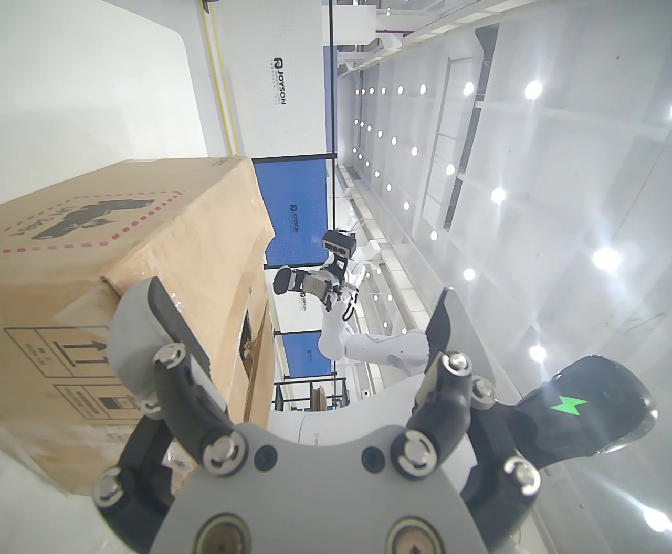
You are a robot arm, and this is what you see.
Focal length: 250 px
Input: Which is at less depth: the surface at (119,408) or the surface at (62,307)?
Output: the surface at (62,307)
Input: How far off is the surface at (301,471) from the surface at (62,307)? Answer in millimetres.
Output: 113 mm
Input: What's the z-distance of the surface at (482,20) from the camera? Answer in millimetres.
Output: 3667 mm
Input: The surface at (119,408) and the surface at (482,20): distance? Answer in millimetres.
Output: 6218 mm
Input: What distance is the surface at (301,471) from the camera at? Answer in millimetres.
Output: 54 mm
